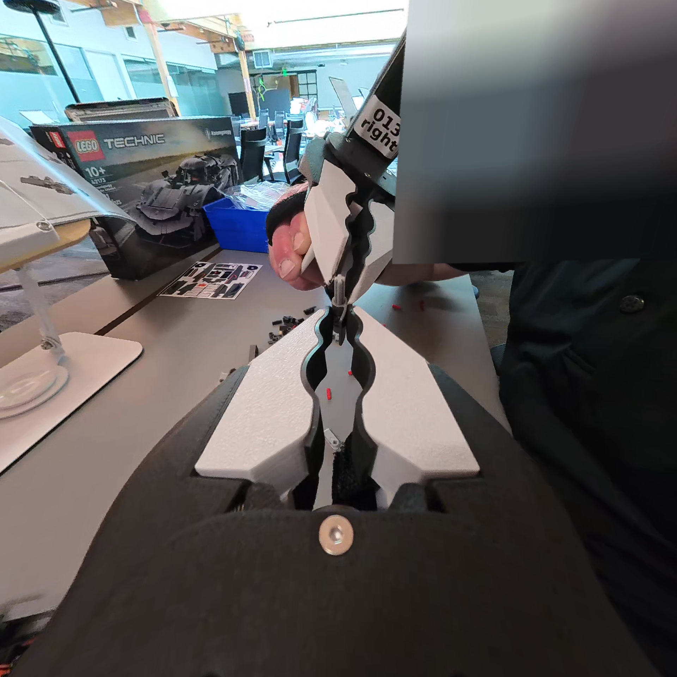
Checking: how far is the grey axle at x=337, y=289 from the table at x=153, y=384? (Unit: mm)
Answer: Estimated: 339 mm.
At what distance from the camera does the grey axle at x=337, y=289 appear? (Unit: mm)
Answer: Maybe 132 mm.
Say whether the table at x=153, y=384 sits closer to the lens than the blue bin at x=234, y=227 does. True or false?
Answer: true
